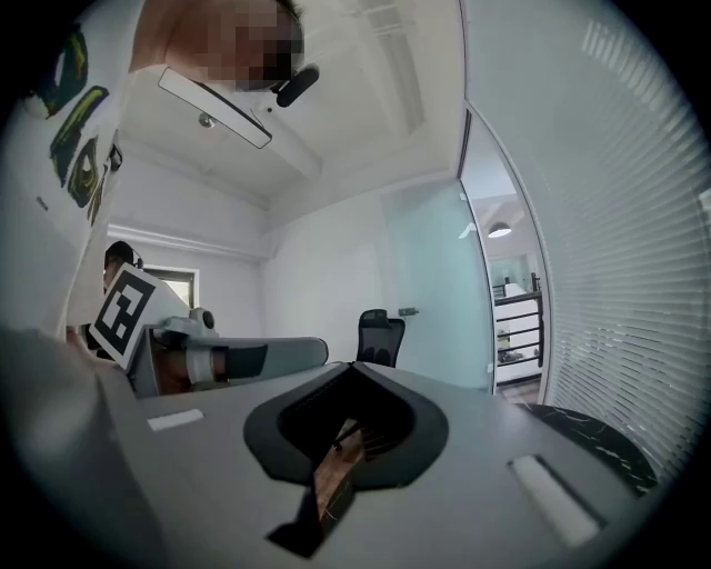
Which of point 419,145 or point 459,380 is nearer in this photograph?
point 459,380

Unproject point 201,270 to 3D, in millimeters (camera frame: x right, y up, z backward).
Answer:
(-2179, 161, -1887)

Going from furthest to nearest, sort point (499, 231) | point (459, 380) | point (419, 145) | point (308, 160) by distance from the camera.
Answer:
point (499, 231) > point (308, 160) > point (419, 145) > point (459, 380)

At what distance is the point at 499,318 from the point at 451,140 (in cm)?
188.3

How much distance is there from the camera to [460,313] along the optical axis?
143.0cm

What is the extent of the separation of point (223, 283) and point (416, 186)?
2.93 meters

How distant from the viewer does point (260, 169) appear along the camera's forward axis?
2.11 m

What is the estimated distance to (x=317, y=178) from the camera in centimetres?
235.3

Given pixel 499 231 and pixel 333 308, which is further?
pixel 499 231

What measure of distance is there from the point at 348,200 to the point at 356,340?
1.72 metres

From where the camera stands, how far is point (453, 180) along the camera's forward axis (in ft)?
4.94

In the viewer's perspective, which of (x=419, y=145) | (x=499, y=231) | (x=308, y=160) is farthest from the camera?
(x=499, y=231)

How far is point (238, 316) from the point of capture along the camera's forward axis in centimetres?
227.3

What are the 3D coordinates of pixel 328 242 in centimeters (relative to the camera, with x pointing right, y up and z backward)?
(-34.2, 50.0, -209.4)

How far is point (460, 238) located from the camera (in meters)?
1.47

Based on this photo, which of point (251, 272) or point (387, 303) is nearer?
point (387, 303)

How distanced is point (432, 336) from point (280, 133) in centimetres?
299.8

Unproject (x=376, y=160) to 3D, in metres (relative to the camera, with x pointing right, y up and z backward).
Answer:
(0.288, 1.660, -1.990)

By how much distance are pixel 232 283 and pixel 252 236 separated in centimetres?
82.8

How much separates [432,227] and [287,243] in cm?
202.4

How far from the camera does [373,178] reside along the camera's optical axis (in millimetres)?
1962

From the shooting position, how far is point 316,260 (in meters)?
2.15

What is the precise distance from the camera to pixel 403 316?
1.61 m
